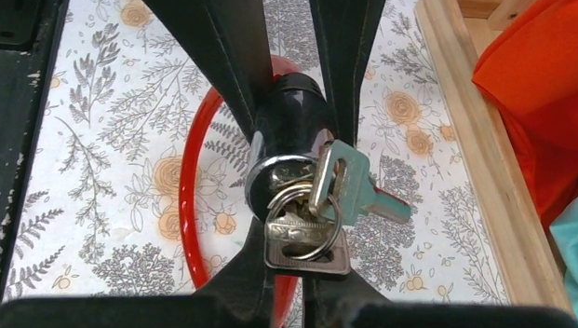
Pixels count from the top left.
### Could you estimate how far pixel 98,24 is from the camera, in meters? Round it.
0.39

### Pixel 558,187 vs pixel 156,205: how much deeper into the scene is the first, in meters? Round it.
0.05

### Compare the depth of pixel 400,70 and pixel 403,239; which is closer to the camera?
pixel 403,239

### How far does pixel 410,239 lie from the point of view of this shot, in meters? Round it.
0.37

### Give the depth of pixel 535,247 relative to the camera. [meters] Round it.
0.33

